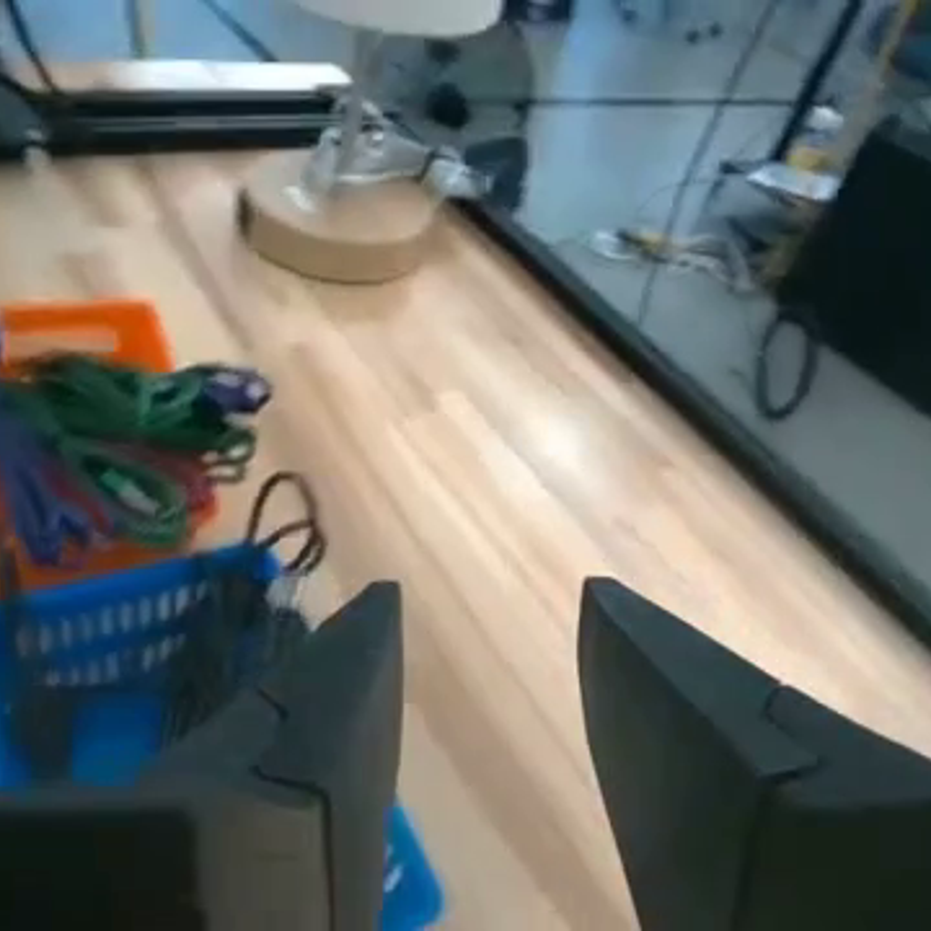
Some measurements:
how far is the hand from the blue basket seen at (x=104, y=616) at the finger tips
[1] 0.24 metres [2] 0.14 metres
1
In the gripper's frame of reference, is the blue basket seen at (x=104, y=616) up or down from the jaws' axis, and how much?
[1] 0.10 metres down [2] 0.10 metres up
1
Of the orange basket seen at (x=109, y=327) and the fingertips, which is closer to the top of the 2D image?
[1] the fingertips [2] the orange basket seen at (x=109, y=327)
2
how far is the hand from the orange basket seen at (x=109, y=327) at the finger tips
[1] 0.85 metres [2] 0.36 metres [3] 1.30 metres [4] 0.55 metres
2
